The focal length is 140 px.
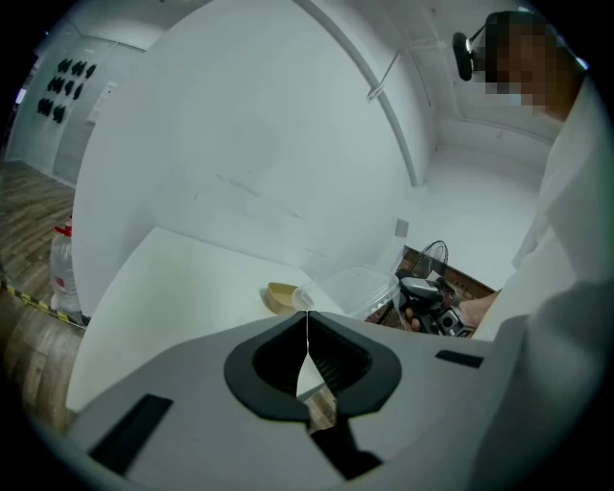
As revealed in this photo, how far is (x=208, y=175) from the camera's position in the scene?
1.562ft

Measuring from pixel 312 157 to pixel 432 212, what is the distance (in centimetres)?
155.3

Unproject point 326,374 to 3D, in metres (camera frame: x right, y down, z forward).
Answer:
(0.014, 0.091, 0.081)

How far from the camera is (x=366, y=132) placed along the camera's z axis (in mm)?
785

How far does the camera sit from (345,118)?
0.671 meters

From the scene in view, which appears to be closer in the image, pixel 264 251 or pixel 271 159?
pixel 271 159

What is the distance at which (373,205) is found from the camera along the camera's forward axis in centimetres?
111.5

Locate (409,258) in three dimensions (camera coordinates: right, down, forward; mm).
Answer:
(1274, 177, 1592)

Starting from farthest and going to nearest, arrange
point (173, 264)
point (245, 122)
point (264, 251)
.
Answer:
point (264, 251)
point (245, 122)
point (173, 264)

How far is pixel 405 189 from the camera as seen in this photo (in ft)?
4.381

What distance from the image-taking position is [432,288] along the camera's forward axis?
7.93 inches

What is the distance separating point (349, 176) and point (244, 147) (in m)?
0.641

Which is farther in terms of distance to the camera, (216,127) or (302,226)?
(302,226)

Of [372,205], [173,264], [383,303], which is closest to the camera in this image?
[383,303]

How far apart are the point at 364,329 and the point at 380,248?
5.220ft

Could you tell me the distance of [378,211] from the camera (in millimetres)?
1187

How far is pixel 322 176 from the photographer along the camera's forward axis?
75.8cm

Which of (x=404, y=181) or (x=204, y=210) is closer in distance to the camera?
(x=204, y=210)

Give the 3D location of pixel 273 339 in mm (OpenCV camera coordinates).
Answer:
(-18, 51, 69)

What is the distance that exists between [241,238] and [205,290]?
0.352m

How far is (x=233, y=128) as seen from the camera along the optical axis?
1.469 feet

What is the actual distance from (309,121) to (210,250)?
75.6 centimetres

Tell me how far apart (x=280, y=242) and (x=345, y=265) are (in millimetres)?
674
